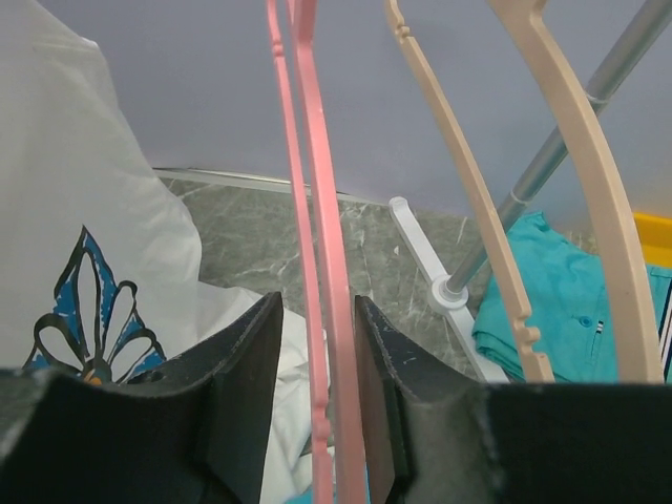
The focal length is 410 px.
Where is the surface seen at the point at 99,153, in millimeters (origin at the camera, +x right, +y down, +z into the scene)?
(-193, -83, 335)

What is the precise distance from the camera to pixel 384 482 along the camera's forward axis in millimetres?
74

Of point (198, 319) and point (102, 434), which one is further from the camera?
point (198, 319)

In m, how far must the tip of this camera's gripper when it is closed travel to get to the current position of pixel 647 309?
0.131

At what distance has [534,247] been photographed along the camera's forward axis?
66.7 centimetres

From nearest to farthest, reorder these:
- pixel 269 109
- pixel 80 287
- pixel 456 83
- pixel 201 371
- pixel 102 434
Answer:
pixel 102 434 < pixel 201 371 < pixel 80 287 < pixel 456 83 < pixel 269 109

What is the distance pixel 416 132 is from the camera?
24.19 inches

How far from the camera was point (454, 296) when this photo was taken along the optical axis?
0.598 meters

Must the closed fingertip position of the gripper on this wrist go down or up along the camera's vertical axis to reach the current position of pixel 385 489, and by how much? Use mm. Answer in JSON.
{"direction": "down", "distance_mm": 26}

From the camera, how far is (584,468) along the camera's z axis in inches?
1.20

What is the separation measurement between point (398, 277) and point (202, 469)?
592 mm

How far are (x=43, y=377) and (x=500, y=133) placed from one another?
65.2 cm

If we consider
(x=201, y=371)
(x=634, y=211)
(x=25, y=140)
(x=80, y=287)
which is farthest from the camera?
(x=634, y=211)

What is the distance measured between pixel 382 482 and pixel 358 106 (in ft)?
1.888

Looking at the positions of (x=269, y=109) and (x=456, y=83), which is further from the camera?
(x=269, y=109)

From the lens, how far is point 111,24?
530mm

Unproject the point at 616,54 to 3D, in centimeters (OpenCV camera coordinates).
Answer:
(19.5, -13.8, 28.0)

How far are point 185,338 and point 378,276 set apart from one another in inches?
11.71

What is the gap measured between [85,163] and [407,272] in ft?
1.531

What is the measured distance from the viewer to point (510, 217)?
433 millimetres

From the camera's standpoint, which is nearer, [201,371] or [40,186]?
[201,371]

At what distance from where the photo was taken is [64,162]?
293mm

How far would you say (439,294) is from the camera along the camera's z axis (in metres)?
0.605

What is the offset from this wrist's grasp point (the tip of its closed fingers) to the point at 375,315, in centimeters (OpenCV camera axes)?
(1.8, 0.0, -2.8)

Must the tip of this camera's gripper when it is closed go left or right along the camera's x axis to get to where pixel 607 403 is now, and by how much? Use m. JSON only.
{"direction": "right", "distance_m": 0.028}

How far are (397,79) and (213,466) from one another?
56.1 cm

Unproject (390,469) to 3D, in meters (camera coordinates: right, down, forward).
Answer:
(0.009, 0.034, 0.065)
